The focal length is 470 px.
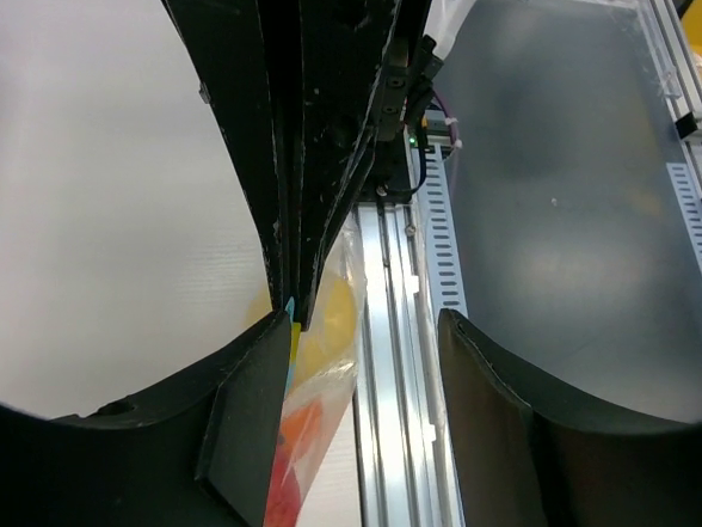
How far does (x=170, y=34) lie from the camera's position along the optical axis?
52.3 centimetres

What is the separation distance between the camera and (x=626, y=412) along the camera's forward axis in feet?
0.230

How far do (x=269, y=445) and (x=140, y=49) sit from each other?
1.721ft

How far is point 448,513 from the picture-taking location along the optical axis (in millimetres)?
427

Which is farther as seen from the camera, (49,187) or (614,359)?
(614,359)

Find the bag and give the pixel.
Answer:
[324, 381]

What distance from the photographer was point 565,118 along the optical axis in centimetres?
61.7

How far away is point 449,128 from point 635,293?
0.981ft

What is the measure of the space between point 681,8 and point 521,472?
155.2 cm

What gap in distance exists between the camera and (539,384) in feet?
0.281

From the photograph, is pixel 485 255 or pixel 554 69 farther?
pixel 554 69

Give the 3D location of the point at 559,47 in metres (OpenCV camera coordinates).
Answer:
(0.301, -0.312, 0.661)

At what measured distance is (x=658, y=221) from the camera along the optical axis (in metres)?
0.592

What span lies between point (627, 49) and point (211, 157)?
2.092 feet

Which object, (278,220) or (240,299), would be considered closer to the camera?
(278,220)

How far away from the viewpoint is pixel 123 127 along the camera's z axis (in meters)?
0.476

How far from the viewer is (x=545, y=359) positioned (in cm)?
49.7

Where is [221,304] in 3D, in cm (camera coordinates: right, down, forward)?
(-12.2, 3.8, 44.2)
